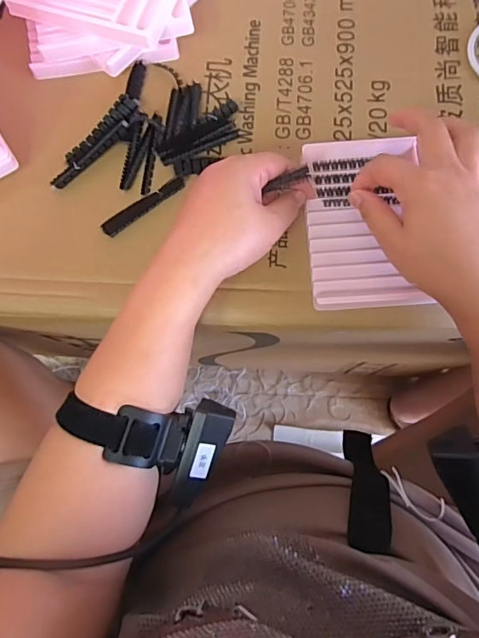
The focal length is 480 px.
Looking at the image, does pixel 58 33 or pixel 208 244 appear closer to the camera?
pixel 208 244

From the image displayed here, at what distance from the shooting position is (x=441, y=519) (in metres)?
0.41

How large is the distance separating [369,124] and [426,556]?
36.1 centimetres

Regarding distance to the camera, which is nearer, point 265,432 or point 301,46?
point 301,46

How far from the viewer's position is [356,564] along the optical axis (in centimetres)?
31.5

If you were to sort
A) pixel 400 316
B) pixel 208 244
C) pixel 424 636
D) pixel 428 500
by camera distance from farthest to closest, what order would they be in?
pixel 428 500
pixel 400 316
pixel 208 244
pixel 424 636

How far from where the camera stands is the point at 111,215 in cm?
40.0

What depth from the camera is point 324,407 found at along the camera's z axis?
0.89m

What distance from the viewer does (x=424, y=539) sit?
390mm

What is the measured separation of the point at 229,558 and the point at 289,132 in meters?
0.34

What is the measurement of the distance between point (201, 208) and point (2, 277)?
186mm

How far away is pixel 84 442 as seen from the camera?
0.32 metres

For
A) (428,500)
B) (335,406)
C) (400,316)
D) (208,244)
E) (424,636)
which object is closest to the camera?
(424,636)

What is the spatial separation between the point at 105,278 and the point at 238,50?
0.25 metres

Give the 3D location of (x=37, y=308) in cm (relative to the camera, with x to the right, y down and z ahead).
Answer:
(-16.8, -1.1, 40.5)

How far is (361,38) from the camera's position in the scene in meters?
0.43

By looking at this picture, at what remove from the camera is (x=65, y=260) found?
396mm

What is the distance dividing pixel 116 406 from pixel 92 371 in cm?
3.0

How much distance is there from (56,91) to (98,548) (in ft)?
1.23

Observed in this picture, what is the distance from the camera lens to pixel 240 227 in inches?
12.77

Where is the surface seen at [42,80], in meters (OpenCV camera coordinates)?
(-0.179, -0.220, 0.425)

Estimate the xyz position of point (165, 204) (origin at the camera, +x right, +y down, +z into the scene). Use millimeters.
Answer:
(-63, -100, 404)

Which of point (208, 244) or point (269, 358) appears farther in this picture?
point (269, 358)
